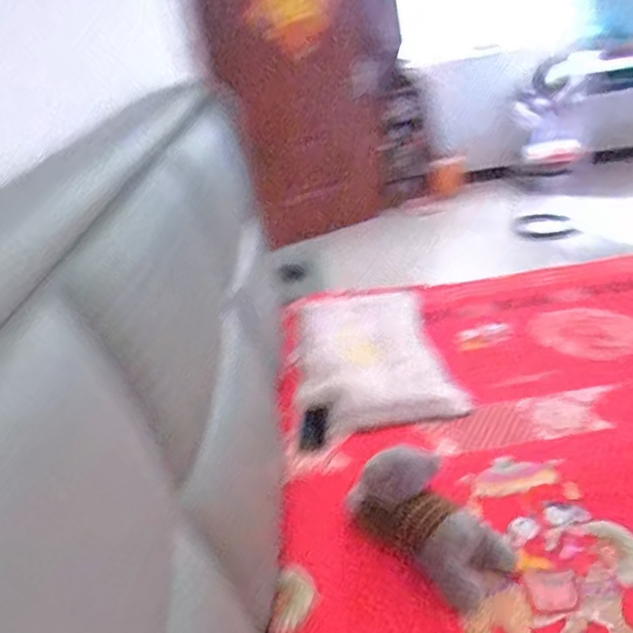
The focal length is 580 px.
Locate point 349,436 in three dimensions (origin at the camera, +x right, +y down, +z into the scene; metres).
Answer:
(0.079, 0.287, 1.398)

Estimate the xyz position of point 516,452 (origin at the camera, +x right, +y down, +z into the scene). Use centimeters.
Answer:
(42.7, 29.0, 124.3)

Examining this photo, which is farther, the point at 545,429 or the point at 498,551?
the point at 545,429

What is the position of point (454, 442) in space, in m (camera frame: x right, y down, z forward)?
(0.306, 0.281, 1.297)

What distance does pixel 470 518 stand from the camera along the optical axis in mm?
1086

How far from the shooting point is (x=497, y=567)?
3.311ft

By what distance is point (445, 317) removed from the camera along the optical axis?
1.81 metres

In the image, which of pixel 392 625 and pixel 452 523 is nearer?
pixel 392 625

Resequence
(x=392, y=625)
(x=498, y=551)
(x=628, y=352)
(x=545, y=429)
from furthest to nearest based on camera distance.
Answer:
(x=628, y=352)
(x=545, y=429)
(x=498, y=551)
(x=392, y=625)

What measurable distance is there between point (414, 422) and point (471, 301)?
23.57 inches

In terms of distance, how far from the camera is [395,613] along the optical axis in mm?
940

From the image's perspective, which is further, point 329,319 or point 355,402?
point 329,319

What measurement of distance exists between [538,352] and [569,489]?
0.51m

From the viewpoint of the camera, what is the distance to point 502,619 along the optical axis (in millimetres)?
941

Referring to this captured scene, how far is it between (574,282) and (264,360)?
1050 millimetres

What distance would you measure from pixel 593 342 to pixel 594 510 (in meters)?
0.60

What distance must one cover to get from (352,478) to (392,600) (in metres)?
0.35

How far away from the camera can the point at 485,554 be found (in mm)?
1030

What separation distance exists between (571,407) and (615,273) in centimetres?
70.2

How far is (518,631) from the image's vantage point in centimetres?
92.4

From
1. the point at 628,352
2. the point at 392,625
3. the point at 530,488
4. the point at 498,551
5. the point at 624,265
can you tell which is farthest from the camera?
the point at 624,265

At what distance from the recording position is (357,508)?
1.06 m

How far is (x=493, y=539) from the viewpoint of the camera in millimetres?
1056
